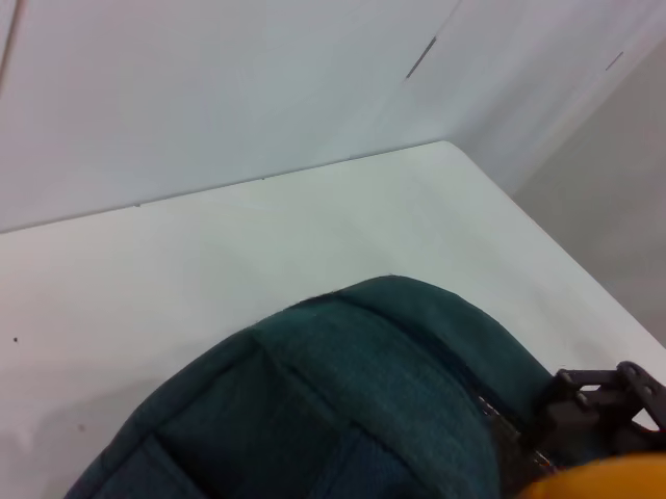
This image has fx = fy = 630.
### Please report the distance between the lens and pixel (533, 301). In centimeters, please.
65.7 centimeters

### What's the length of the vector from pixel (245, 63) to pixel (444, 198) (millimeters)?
366 millimeters

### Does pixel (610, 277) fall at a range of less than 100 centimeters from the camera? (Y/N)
N

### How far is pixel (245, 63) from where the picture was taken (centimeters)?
39.7 centimeters

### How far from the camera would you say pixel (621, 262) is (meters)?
1.530 meters

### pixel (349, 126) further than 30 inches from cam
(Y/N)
N

